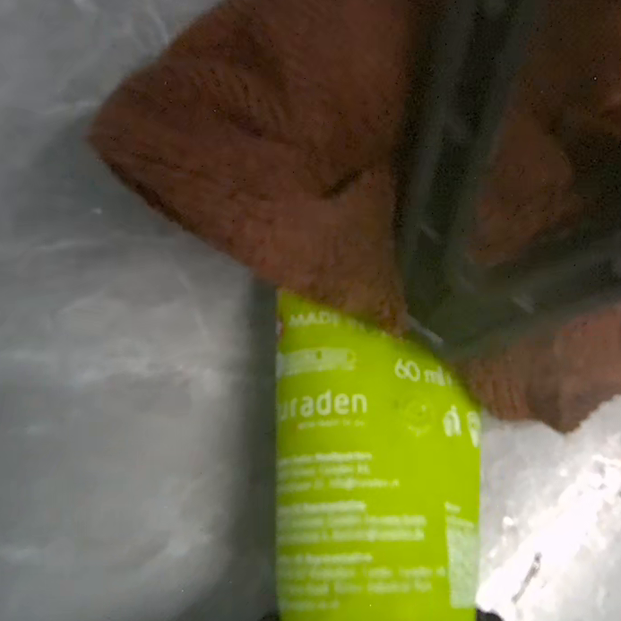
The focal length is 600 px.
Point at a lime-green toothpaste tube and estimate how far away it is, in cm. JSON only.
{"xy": [374, 409], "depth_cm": 9.0}
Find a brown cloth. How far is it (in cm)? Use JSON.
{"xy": [254, 130], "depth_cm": 9.6}
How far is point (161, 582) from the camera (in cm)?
9.6
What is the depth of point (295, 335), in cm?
9.6
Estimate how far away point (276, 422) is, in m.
0.098
